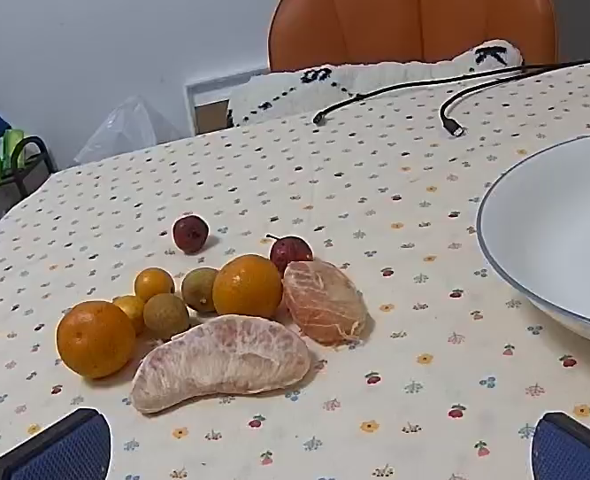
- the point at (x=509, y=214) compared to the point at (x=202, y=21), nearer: The point at (x=509, y=214).
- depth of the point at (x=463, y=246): 380 mm.
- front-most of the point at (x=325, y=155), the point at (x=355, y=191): The point at (x=355, y=191).
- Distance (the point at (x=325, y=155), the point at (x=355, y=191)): 87 mm.
